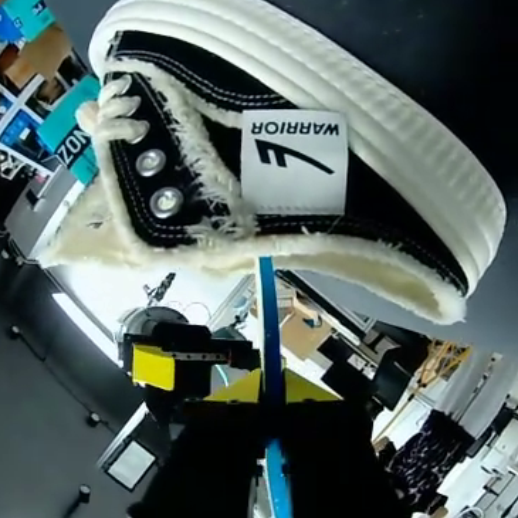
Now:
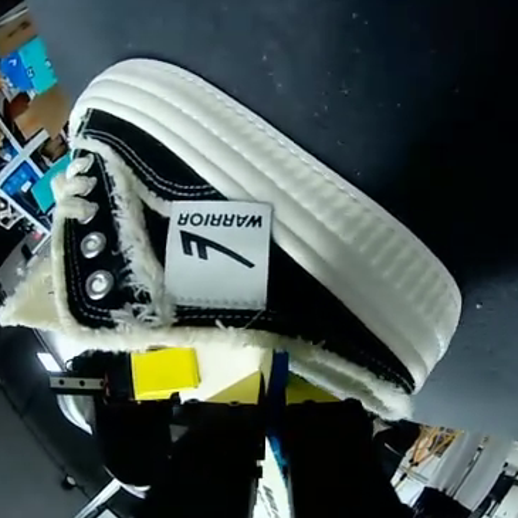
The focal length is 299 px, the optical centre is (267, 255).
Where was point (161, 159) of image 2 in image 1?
[218, 71]
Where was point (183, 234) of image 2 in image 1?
[259, 143]
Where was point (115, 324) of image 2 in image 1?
[194, 240]
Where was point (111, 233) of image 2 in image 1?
[171, 149]
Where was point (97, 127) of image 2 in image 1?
[132, 47]
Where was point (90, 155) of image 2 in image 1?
[126, 76]
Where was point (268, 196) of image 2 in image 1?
[339, 105]
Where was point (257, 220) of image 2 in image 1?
[334, 128]
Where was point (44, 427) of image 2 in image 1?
[65, 367]
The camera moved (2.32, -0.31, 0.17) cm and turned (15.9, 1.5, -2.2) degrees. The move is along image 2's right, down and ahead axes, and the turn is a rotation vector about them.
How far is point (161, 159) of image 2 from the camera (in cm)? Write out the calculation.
Same point in image 1: (218, 71)
Lens distortion: too large to triangulate
Depth by eye ≈ 11.0 cm
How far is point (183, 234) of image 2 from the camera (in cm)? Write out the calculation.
Same point in image 1: (259, 143)
Lens distortion: too large to triangulate
Depth by eye ≈ 9.5 cm
